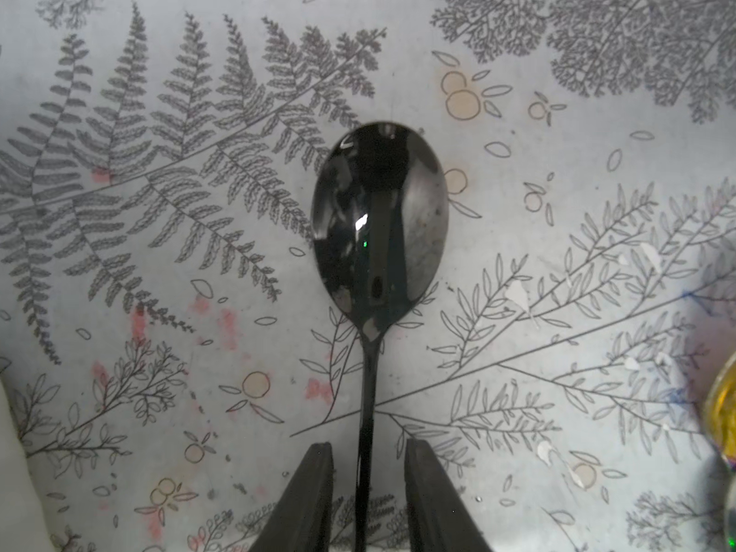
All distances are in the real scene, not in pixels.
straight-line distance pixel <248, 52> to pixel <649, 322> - 15.3 cm
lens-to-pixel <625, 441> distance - 9.9 cm
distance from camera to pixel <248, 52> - 10.1 cm
